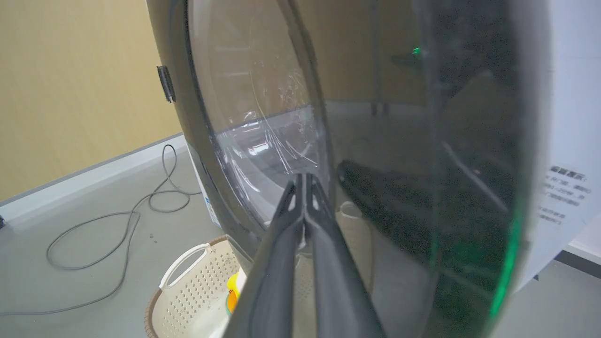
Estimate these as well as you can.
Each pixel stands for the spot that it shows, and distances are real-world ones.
Tell me the distance between pixel column 121, row 253 and pixel column 222, row 285. Reply in plain English.
=> Going straight from pixel column 121, row 253 to pixel column 222, row 285 covers 13.5 inches.
Camera distance of pixel column 121, row 253? Reply in plain English.
=> The picture puts pixel column 121, row 253 at a depth of 25.2 inches.
Could you estimate how far pixel column 132, row 266 is from the camera? Reply in plain English.
=> The camera sees pixel column 132, row 266 at a depth of 24.0 inches.
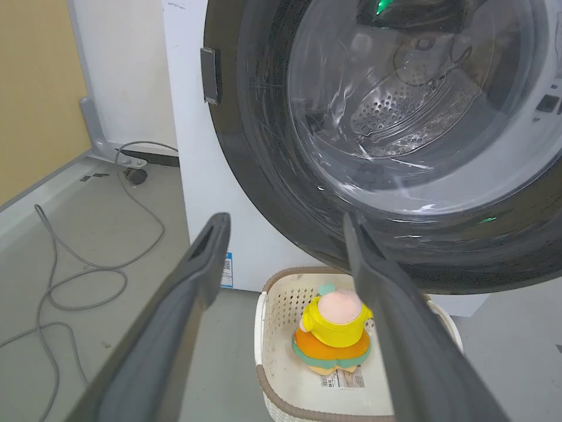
Tell me the distance between pixel column 178, row 85 and pixel column 120, row 279. Reply in plain English.
=> Going straight from pixel column 178, row 85 to pixel column 120, row 279 covers 19.3 inches.
Camera distance of pixel column 378, row 370? Reply in plain English.
=> The picture puts pixel column 378, row 370 at a depth of 21.0 inches.
Could you estimate how far pixel column 120, row 279 is from the camera? Reply in plain English.
=> The camera sees pixel column 120, row 279 at a depth of 26.3 inches.
